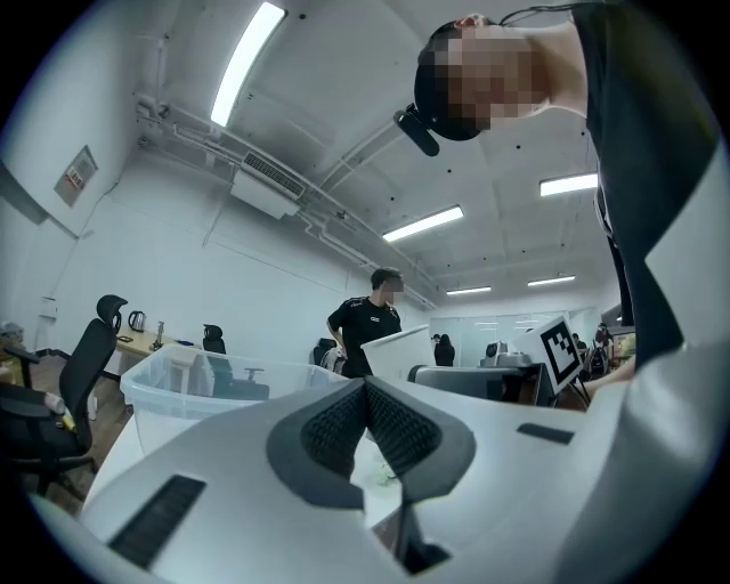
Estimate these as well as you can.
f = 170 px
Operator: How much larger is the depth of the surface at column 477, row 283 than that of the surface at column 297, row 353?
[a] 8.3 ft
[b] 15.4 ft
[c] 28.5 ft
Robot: [a]
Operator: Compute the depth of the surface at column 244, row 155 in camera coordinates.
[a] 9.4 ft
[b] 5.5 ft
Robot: [b]
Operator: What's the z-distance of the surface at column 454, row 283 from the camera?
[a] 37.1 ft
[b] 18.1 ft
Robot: [b]
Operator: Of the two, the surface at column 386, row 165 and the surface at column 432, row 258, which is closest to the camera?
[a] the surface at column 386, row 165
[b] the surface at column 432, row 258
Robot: [a]
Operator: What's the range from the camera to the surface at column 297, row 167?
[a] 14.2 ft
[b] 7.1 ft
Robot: [b]
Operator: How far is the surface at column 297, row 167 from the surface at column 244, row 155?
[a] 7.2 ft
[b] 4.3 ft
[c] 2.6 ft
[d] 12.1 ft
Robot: [c]
